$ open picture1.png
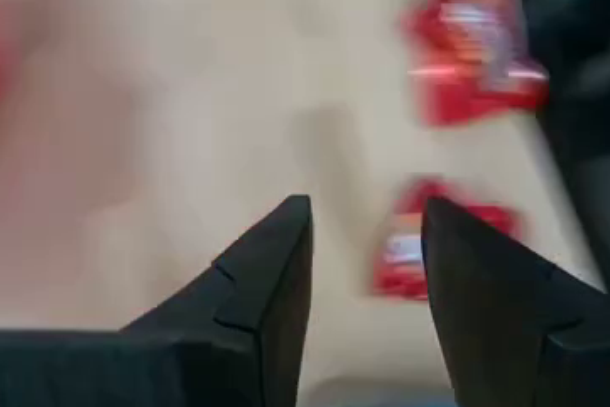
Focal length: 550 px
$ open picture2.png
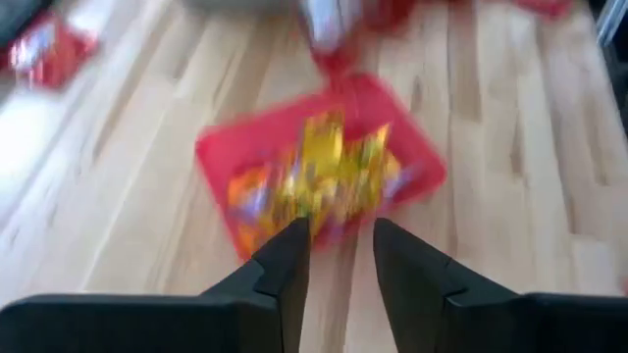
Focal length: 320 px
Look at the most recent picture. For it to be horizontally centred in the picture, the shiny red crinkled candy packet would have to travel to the right.
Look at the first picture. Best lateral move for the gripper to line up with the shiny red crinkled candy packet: right.
